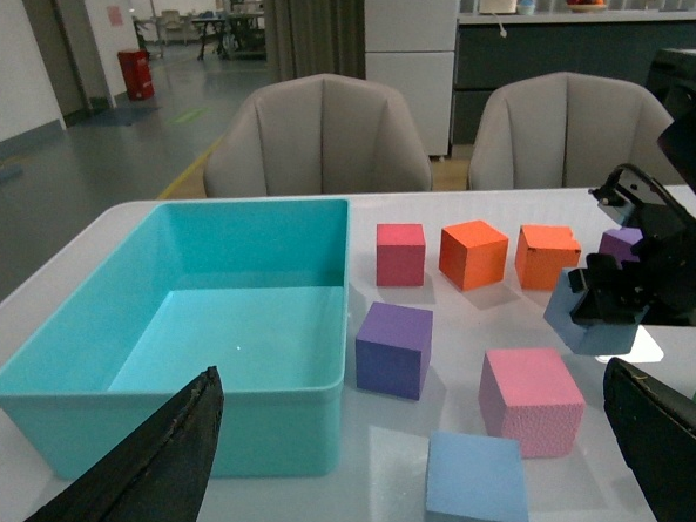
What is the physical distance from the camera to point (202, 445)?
3.50 inches

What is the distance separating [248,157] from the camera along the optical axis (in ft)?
3.358

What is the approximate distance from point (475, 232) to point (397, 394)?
9.54 inches

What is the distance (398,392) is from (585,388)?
17.2 centimetres

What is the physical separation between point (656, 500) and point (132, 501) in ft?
0.294

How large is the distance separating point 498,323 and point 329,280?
211mm

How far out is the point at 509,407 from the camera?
1.095 feet

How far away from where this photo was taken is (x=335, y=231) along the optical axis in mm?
589

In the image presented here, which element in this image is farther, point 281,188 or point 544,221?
point 281,188

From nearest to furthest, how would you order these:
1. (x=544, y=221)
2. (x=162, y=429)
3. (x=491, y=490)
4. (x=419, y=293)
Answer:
(x=162, y=429), (x=491, y=490), (x=419, y=293), (x=544, y=221)

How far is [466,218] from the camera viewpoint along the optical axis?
0.763 meters

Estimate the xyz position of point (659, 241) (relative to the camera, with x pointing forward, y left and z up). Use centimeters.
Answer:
(34.7, -23.6, 1.5)

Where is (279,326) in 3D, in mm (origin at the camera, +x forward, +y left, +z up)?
(525, 76, -74)

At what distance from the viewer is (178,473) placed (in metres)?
0.080

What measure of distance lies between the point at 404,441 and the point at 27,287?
0.543m

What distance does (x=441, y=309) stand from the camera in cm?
54.8

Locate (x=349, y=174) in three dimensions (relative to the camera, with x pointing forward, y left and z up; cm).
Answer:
(105.6, -0.3, 19.5)

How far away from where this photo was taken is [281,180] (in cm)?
107.0

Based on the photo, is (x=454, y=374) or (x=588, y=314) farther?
(x=454, y=374)

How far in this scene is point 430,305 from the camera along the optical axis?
55.5cm

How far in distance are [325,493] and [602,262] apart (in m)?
0.286

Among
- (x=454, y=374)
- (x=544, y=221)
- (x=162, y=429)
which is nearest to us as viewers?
(x=162, y=429)

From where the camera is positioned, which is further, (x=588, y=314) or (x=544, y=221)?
(x=544, y=221)
